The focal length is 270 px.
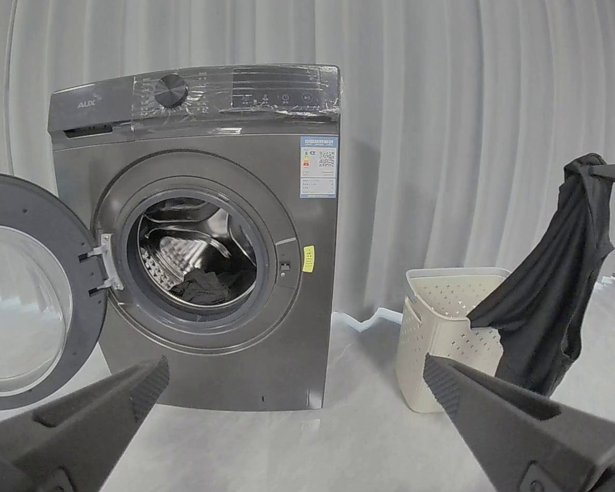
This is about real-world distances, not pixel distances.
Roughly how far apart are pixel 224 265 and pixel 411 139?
0.795 meters

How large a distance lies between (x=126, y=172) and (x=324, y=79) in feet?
1.375

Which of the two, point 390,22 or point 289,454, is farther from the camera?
point 390,22

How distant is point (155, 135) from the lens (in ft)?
1.399

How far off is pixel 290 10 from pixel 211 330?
1.047 m

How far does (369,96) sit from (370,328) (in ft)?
2.945

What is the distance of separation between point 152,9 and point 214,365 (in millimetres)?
1179

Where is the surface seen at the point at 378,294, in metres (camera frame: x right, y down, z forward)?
(0.298, 0.205, 1.126)

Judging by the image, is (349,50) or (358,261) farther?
(358,261)

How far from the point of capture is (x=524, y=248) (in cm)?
107.4

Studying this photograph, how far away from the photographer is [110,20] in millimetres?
639

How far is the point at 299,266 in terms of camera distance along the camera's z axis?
1.814 ft

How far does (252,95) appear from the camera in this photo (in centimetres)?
41.9

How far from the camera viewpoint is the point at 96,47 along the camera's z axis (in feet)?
2.113

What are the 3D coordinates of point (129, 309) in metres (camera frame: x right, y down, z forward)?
(-0.422, 0.160, 0.563)

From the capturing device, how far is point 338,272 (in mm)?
1101

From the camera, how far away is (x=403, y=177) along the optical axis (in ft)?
3.205

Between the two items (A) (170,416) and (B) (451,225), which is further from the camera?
(B) (451,225)

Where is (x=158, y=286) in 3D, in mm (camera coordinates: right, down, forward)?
(-375, 107, 625)

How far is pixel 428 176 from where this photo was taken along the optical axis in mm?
938

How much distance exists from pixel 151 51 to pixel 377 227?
1.044m

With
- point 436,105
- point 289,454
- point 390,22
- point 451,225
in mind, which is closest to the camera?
point 289,454

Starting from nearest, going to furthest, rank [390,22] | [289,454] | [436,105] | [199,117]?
[199,117]
[289,454]
[390,22]
[436,105]
